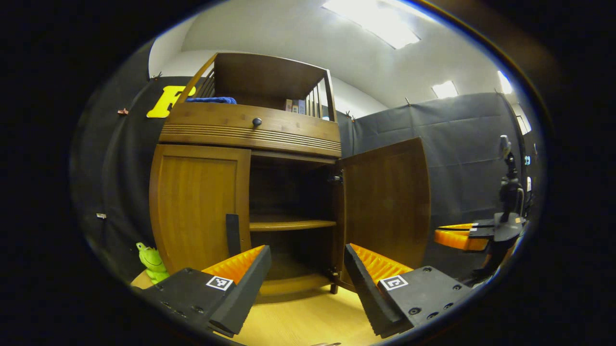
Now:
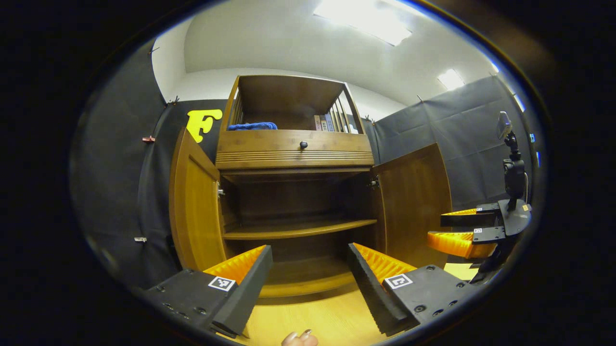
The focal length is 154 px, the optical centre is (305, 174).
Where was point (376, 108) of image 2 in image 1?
[360, 108]
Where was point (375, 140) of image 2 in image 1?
[351, 137]
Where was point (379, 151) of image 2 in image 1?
[353, 149]
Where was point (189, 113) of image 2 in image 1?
[165, 88]
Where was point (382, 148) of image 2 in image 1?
[357, 146]
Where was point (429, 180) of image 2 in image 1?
[406, 181]
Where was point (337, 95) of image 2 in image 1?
[316, 82]
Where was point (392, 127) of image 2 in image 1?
[372, 126]
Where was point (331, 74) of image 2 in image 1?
[321, 67]
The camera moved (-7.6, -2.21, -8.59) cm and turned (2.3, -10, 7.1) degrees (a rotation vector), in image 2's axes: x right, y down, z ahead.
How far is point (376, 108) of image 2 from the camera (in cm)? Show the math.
In image 1: (360, 108)
Lens distortion: too large to triangulate
Depth ~ 187.4 cm
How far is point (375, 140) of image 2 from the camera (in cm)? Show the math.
In image 1: (351, 137)
Lens distortion: too large to triangulate
Depth ~ 145.3 cm
